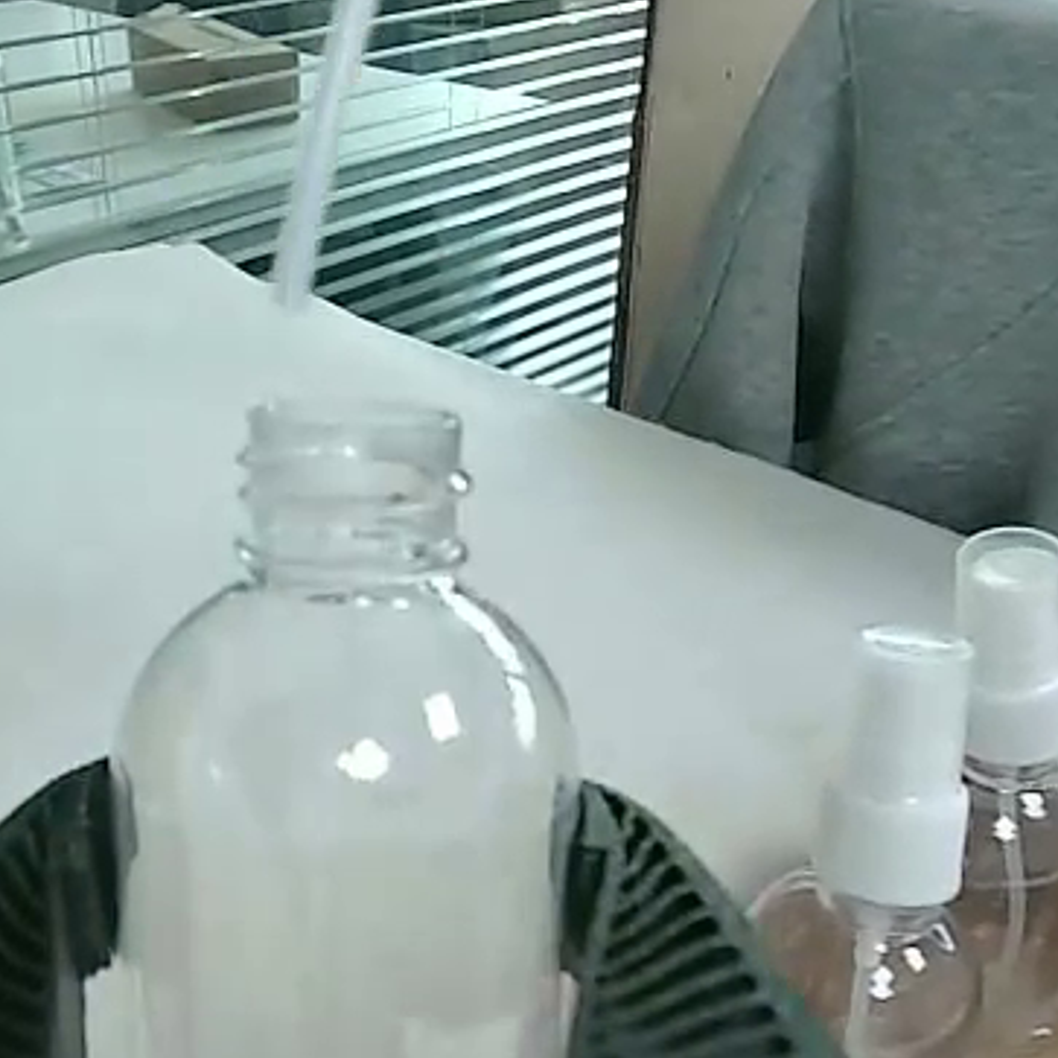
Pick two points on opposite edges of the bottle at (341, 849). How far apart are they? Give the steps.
Physical size ≈ 4.0 cm
Endpoints: (126, 849), (552, 849)
Apparent size = 552 − 126 = 426 px
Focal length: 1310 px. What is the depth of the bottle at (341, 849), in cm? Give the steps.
Depth = focal length × physical size ÷ apparent size = 1310 × 4.0 ÷ 426 = 12.3 cm
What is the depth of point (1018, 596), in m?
0.234
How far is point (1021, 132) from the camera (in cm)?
47.1
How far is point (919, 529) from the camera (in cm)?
53.0
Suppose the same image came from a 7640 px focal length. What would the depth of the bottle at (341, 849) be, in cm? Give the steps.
Depth = focal length × physical size ÷ apparent size = 7640 × 4.0 ÷ 426 = 71.7 cm
